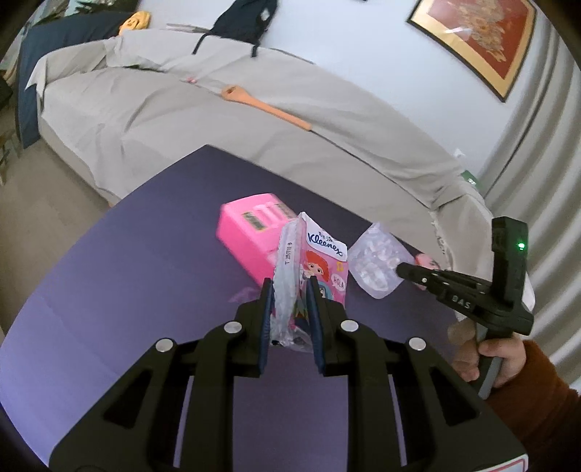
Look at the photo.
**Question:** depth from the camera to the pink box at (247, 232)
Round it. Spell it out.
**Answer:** eight inches

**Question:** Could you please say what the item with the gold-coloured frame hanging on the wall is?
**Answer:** A framed picture

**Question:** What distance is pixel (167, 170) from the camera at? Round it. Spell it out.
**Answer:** twelve inches

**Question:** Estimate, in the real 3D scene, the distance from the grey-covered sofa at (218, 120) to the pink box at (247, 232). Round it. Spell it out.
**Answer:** twenty-two inches

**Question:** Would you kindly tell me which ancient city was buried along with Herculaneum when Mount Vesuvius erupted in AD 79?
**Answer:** Pompeii

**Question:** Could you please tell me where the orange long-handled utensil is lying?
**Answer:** It is lying on the pale cover draped over the sofa.

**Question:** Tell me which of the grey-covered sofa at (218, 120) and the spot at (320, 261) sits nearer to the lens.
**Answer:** the spot at (320, 261)

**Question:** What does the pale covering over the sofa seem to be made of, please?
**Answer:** It seems to be made of fabric.

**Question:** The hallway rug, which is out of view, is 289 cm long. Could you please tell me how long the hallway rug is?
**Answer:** 289 cm

